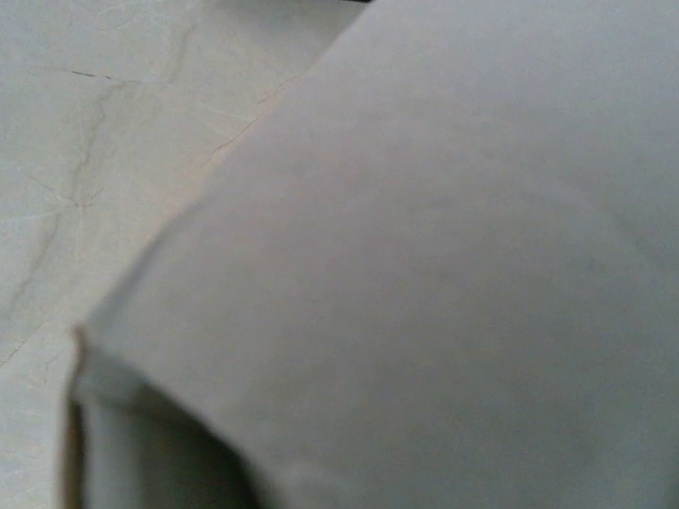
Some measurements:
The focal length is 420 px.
Of the spot at (95,32) and the spot at (308,63), which sits deeper in the scene? Answer: the spot at (308,63)
What's the z-distance of the spot at (189,57) from the camera (centimetres)? Roughly is fine. Answer: around 24 centimeters
Find which of the spot at (269,86) and the spot at (74,280) lies farther from the camera. Answer: the spot at (269,86)
Estimate how far from the lens the spot at (77,223) is. Report lengths in centimetres. Roughly is fine. Answer: around 21 centimeters
What's the camera's distance to the spot at (130,74) (centimetres)? Roughly is fine. Answer: around 22 centimeters
